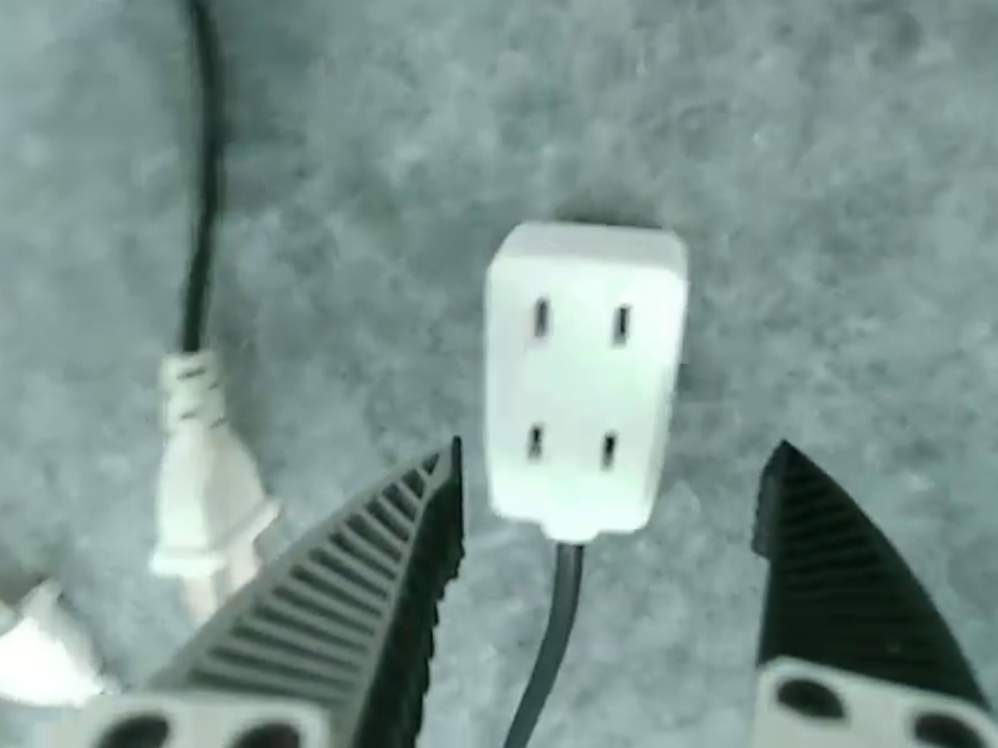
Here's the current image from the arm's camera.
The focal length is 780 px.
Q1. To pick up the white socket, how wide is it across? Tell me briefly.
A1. I'd put it at 30 millimeters.

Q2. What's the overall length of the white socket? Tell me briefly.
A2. Around 55 millimeters long.

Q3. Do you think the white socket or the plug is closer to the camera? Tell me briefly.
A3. The white socket.

